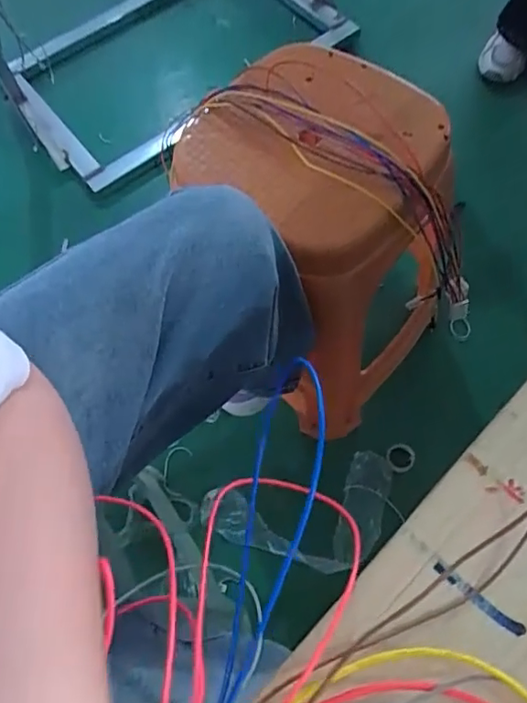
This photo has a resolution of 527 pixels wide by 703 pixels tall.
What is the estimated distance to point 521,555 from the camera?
0.717ft

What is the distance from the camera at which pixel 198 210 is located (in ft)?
1.329

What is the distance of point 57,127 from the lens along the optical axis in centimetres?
121.2

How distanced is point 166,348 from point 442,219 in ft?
1.288

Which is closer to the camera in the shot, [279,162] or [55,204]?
[279,162]

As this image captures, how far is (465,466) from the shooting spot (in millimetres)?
235

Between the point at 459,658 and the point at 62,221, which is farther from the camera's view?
the point at 62,221

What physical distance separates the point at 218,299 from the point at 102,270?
0.086 metres

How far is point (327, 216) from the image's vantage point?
1.941ft

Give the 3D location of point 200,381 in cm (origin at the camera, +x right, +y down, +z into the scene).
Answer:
(-5.1, 2.4, 45.5)

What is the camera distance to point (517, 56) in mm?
1348

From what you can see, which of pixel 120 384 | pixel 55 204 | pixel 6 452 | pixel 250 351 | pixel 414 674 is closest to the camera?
pixel 414 674

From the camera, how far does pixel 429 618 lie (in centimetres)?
21.3

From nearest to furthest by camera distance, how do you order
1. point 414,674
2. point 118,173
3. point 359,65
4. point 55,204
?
1. point 414,674
2. point 359,65
3. point 118,173
4. point 55,204

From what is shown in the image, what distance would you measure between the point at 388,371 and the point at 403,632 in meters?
0.686

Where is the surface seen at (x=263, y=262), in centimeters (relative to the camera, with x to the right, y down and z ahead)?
(0.0, -7.1, 44.3)

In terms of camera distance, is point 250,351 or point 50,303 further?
point 250,351

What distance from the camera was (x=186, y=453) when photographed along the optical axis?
3.039 ft

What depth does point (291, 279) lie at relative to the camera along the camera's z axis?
0.616 meters

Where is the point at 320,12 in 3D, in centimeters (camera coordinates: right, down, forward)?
(15.5, -91.8, 151.4)

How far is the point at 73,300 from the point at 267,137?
35.4 centimetres

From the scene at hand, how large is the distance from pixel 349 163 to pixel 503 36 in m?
1.034

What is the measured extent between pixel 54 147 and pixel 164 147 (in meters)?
0.246
